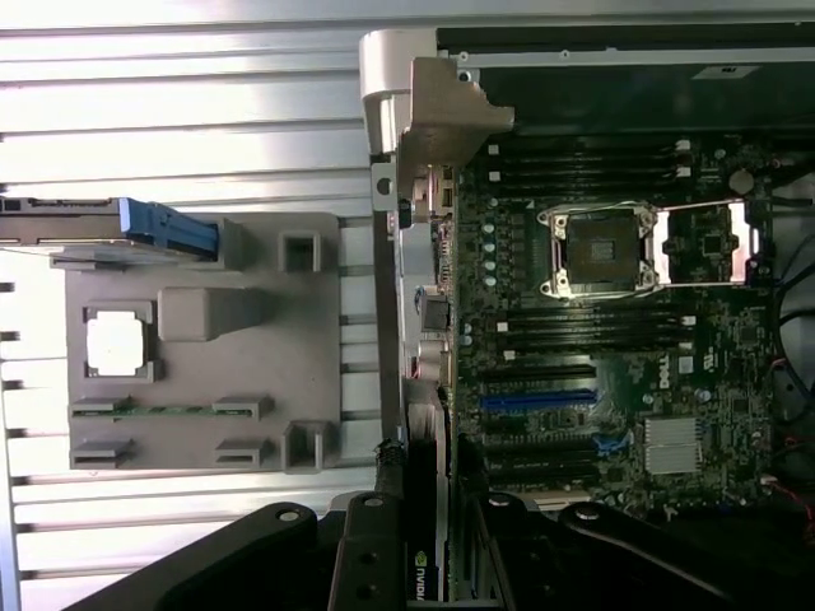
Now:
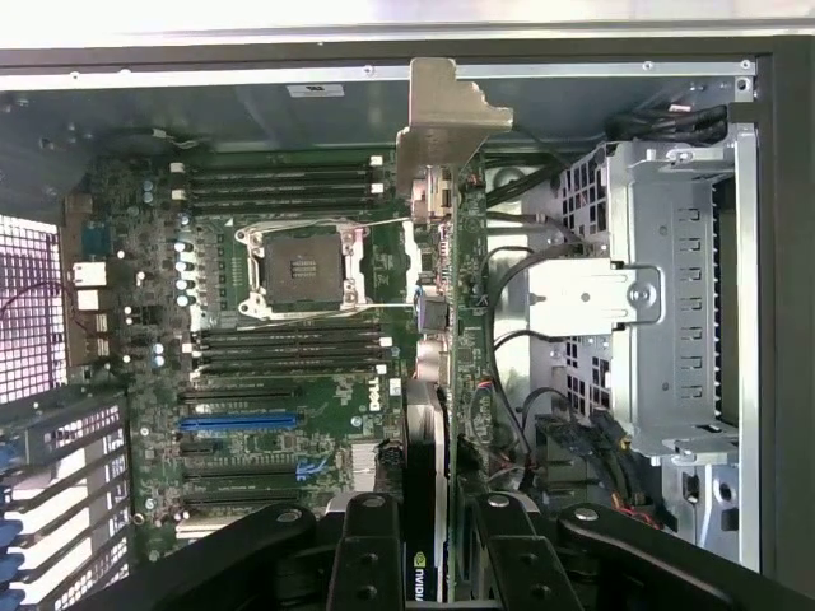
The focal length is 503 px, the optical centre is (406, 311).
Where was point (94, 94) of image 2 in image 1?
[558, 72]
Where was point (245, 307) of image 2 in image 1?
[546, 288]
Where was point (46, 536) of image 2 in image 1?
hidden
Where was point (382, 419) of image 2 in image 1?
[671, 396]
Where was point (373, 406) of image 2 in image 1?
[663, 384]
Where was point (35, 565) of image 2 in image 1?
hidden
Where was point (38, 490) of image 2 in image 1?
hidden
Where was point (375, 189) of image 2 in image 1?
[681, 172]
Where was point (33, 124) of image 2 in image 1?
hidden
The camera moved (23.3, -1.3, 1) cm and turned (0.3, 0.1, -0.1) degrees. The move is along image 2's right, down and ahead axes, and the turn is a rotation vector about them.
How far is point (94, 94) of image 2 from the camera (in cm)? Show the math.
Match in image 1: (558, 72)
Lens distortion: small
Without the rotation = (558, 72) rotated by (-0.3, -0.1, 0.1) degrees = (557, 76)
Parallax in x = 557 - 94 = 463 px
Pixels from centre = 557 - 406 = 151 px
Depth = (focal length * move right - pixels from centre * move ahead) / parallax = (503 * 23.3 - 151 * 1) / 463 = (11719.9 - 151) / 463 = 11568.9 / 463 = 25.0 cm
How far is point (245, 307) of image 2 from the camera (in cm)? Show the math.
Match in image 1: (546, 288)
Lens distortion: small
Without the rotation = (546, 288) rotated by (-0.3, -0.1, 0.1) degrees = (545, 291)
Parallax in x = 545 - 245 = 300 px
Pixels from centre = 545 - 406 = 139 px
Depth = (focal length * move right - pixels from centre * move ahead) / parallax = (503 * 23.3 - 139 * 1) / 300 = (11719.9 - 139) / 300 = 11580.9 / 300 = 38.6 cm
